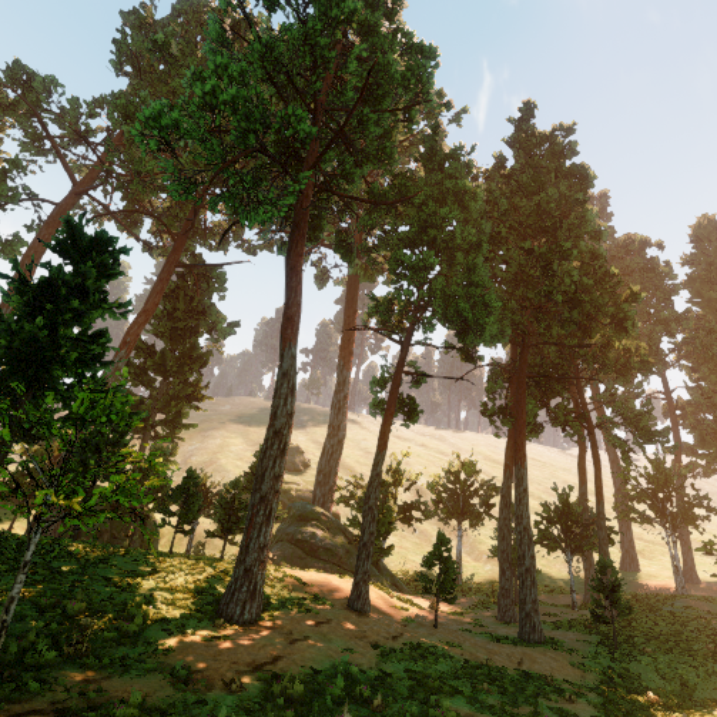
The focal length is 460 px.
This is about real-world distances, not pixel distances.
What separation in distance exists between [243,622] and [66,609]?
449 centimetres

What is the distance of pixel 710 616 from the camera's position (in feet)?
82.5

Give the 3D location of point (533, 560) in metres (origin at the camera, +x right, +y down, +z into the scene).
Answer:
(8.03, 9.22, 20.56)

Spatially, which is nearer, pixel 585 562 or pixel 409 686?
pixel 409 686

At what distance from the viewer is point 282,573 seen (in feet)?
61.8

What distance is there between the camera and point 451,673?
1348 centimetres

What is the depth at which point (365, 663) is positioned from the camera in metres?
12.3

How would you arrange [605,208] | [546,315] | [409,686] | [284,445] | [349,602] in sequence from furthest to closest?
1. [605,208]
2. [546,315]
3. [349,602]
4. [284,445]
5. [409,686]

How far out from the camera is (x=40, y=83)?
36.5m

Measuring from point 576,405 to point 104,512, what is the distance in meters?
31.4

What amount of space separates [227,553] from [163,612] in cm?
2445

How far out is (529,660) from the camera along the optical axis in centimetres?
1687

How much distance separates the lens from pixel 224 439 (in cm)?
6421

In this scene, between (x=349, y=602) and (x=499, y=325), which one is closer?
(x=349, y=602)

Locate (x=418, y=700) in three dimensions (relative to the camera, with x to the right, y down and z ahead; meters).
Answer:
(1.39, 7.84, 10.45)

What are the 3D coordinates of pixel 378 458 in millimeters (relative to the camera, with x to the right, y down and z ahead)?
(906, 4343, 19893)

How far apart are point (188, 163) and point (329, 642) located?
101 ft

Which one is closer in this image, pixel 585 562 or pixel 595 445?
pixel 595 445

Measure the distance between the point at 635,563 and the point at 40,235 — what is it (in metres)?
52.9

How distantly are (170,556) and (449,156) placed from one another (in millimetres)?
23530

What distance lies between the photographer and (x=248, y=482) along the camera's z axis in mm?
25768

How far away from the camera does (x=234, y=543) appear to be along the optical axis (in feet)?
97.9

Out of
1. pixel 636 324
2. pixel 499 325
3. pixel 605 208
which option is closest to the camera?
pixel 499 325
